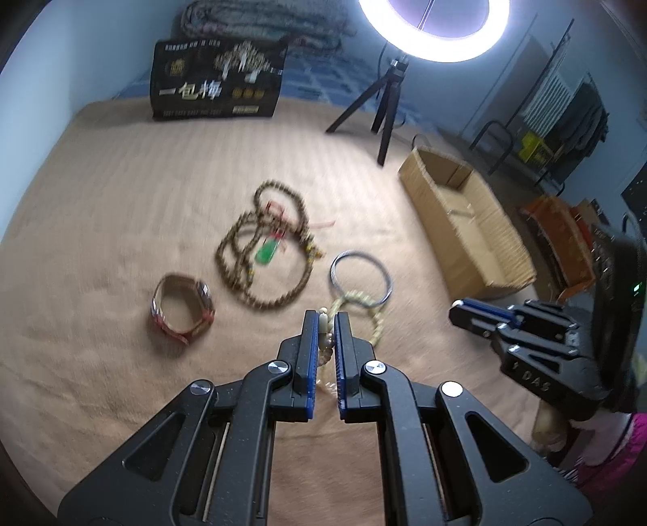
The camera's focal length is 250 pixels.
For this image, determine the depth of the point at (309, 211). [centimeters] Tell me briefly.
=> The point at (309, 211) lies at roughly 30.5 centimeters from the camera.
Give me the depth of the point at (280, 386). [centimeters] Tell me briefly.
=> From the viewpoint of this photo, the point at (280, 386) is 7.6 centimeters away.
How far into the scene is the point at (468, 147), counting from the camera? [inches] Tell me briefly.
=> The distance between the lens and the point at (468, 147) is 68.1 inches.
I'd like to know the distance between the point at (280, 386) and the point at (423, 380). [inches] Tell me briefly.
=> Between the point at (280, 386) and the point at (423, 380), the distance is 8.3 inches.
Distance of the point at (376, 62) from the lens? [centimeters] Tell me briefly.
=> From where the picture was taken, the point at (376, 62) is about 127.6 centimeters away.
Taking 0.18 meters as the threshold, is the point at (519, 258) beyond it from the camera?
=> yes
